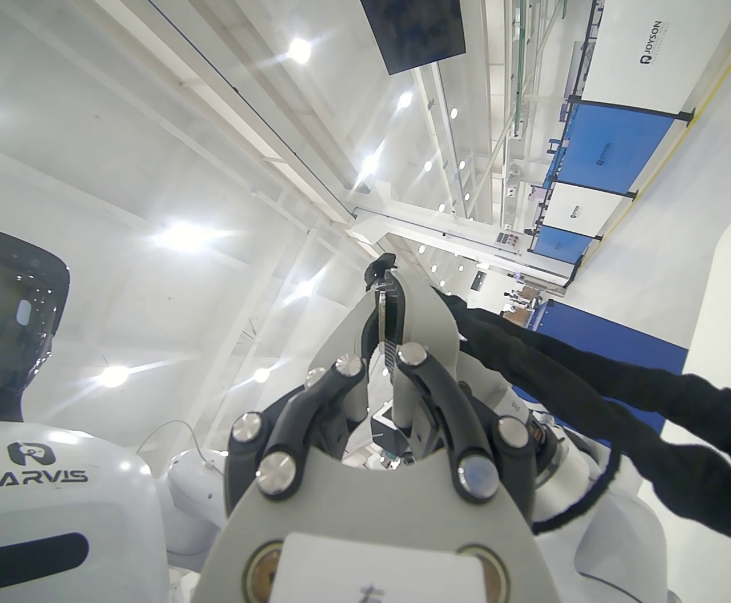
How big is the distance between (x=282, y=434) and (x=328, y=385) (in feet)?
0.077

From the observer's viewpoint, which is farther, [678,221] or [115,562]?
[678,221]

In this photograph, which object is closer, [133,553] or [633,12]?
[133,553]

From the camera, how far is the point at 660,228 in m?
2.387

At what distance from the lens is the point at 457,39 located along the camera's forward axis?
235.0 centimetres

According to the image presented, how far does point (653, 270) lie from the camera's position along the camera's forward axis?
7.404ft

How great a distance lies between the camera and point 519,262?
5.143m

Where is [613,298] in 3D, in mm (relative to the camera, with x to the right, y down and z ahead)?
(2575, 77, 2887)

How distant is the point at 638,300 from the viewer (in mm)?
2316

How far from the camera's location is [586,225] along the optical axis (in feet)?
14.240

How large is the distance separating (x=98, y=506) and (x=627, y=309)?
3.412m

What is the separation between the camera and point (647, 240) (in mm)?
2598

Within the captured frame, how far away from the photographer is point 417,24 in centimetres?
228.5

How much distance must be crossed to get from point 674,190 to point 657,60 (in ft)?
3.657

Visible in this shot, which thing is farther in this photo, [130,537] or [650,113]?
[650,113]

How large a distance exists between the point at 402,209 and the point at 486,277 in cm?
274.6

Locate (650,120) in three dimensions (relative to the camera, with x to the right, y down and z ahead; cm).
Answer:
(268.9, -166.0, 246.5)
